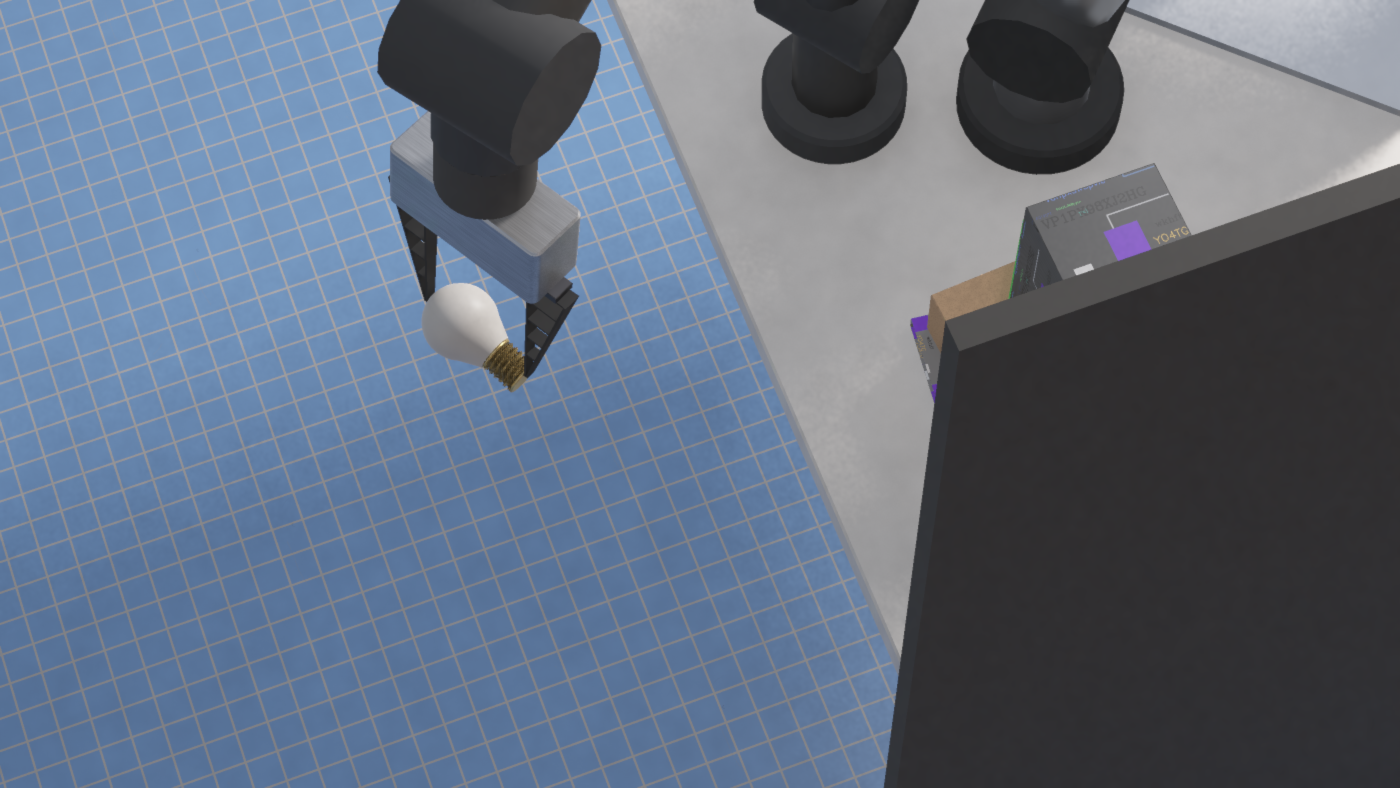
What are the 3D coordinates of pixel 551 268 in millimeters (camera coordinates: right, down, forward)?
(-91, -77, 1848)

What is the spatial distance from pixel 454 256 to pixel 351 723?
21.50 inches

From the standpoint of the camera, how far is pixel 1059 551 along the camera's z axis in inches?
79.03

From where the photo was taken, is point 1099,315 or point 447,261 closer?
point 1099,315

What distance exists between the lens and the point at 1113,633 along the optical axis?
2.207 m

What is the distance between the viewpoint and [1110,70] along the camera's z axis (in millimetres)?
2385

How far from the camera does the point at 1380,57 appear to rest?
2417 mm

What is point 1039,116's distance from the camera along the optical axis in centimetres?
235.3

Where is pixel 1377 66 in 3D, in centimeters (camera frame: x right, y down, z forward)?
(54.1, -26.2, 241.4)

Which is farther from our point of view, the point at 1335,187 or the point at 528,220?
the point at 528,220

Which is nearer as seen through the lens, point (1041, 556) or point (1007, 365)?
point (1007, 365)

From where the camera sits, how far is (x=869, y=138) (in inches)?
93.10

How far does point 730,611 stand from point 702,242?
435 millimetres

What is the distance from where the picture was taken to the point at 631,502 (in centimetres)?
318.6

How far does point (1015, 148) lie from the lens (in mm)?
2357

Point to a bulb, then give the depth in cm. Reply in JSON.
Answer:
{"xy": [472, 332], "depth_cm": 198.0}

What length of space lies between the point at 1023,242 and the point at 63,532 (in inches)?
55.38

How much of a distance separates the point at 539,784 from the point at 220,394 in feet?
1.848
